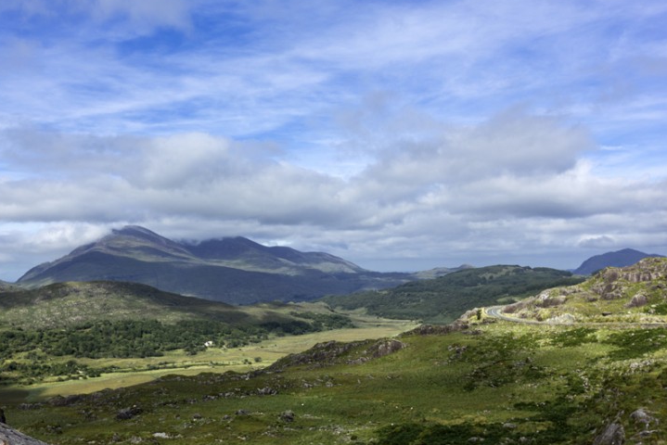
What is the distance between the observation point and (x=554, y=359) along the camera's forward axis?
7476cm

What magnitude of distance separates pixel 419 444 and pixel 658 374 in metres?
24.6

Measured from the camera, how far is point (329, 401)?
74074mm

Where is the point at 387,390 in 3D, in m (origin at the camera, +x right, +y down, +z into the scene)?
(9.35, 30.32, 78.33)

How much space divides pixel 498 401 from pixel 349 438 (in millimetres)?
23166

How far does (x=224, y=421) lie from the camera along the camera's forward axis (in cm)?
6506

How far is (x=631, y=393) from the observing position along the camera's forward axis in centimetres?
4112

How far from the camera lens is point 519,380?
6972 cm

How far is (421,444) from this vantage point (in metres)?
45.7

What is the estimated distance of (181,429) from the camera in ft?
205

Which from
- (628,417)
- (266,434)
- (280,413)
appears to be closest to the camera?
(628,417)

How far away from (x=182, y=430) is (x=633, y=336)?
73.0 metres

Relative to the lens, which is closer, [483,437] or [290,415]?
[483,437]

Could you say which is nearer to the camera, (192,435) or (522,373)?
(192,435)

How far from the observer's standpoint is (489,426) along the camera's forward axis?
1918 inches

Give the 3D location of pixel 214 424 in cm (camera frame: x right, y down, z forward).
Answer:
(-1808, 3062, 6383)

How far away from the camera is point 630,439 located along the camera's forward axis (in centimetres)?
2931

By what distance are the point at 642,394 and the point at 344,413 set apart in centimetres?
3937

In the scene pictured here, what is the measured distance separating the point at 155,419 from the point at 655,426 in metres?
68.5

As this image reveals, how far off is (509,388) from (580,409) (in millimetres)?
16495

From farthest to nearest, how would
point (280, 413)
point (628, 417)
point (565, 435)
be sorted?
point (280, 413)
point (565, 435)
point (628, 417)

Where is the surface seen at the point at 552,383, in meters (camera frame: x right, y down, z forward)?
(30.86, 23.13, 64.30)

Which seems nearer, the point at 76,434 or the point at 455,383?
the point at 76,434
